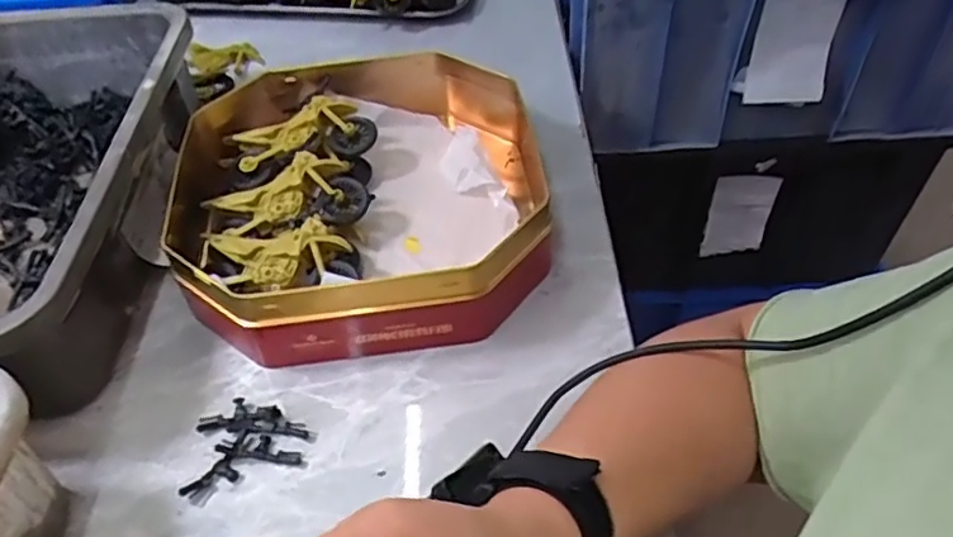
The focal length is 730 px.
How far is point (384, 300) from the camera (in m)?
0.507
